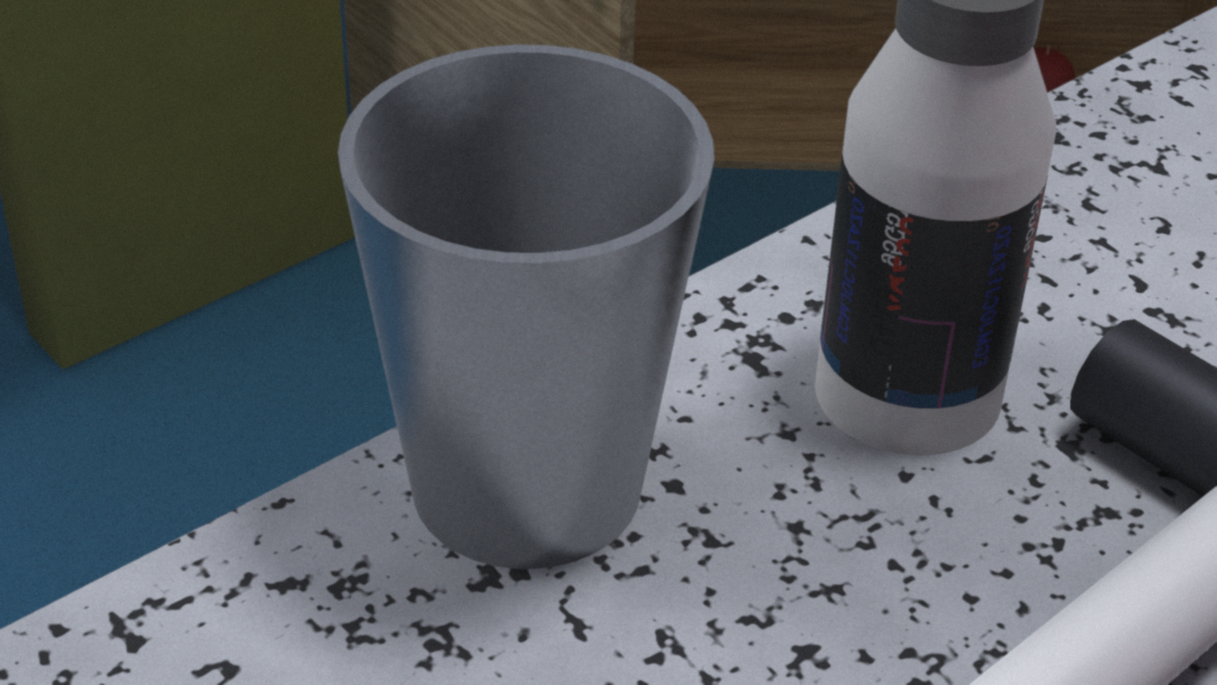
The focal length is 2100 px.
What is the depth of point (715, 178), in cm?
208.7
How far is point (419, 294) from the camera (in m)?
0.410
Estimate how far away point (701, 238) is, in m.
2.012
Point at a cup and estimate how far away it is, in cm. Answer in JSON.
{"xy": [526, 335], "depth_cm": 41.0}
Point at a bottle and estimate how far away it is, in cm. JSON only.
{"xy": [935, 226], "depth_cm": 45.3}
